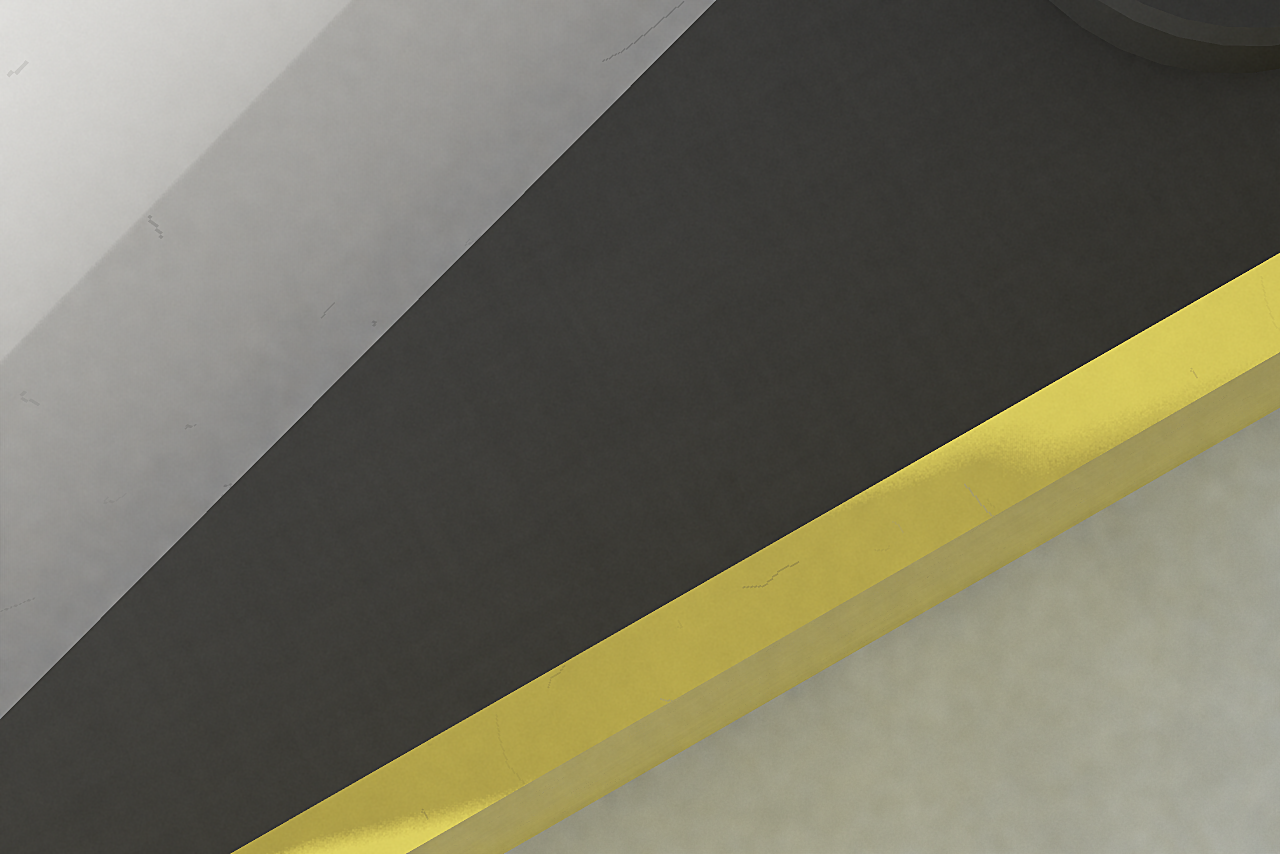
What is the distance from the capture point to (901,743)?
130.3 centimetres

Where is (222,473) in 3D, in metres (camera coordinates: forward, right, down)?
(0.245, -0.041, 0.005)

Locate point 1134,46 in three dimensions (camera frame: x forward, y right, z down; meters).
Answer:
(0.702, 0.140, -0.107)

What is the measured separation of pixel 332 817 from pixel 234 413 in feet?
1.15

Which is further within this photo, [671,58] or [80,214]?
[671,58]

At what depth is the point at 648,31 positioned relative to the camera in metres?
0.24

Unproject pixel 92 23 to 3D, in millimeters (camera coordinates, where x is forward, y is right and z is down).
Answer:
(210, -46, -34)

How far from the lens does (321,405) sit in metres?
0.71

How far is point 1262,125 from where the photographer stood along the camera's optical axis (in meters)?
0.71

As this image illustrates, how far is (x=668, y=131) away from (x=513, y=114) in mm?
489

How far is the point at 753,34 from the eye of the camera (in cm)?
71.8

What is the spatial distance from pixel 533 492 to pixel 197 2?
0.49 meters

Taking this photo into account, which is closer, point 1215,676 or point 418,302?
point 418,302

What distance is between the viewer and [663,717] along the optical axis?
2.127ft

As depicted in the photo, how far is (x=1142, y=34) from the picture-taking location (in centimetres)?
69.0

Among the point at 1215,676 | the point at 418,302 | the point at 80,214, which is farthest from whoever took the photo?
the point at 1215,676

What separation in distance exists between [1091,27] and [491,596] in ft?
0.77

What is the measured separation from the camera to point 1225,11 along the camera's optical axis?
2.223 feet

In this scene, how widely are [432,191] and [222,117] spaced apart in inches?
0.95

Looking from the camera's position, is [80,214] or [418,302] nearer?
[80,214]

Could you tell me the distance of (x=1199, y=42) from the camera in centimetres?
68.2

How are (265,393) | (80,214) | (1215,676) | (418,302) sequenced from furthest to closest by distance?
(1215,676) > (418,302) > (265,393) > (80,214)
